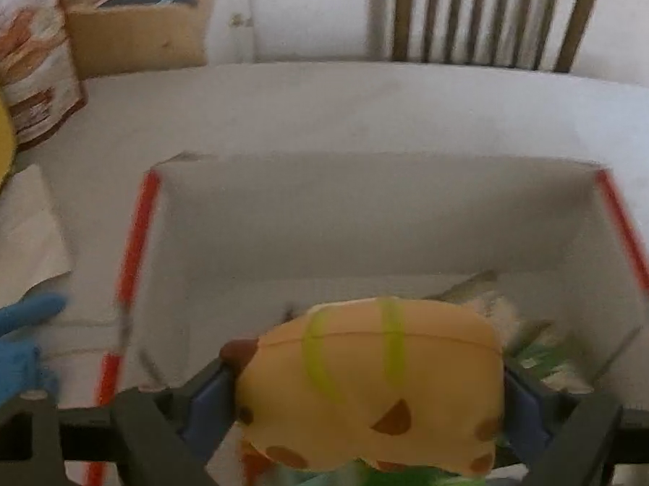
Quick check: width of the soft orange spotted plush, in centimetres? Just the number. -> 4.3
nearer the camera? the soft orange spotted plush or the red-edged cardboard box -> soft orange spotted plush
